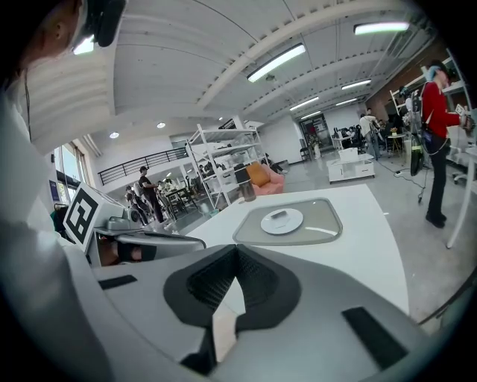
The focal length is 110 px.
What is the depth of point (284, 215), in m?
0.392
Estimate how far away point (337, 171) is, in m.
1.898
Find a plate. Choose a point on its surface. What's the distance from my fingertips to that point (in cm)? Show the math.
Where the fingertips would meet: pixel (230, 241), depth ≈ 10.7 cm
Plate: pixel (287, 223), depth ≈ 37.0 cm
Ahead = object depth - fingertip depth = 37.0 - 10.7 = 26.3 cm
Right of the fingertips ≈ 18.2 cm
Down from the fingertips ≈ 7.0 cm
Distance = √(ahead² + right² + down²) = √(26.3² + 18.2² + 7.0²) = 32.7 cm
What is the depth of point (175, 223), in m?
2.751
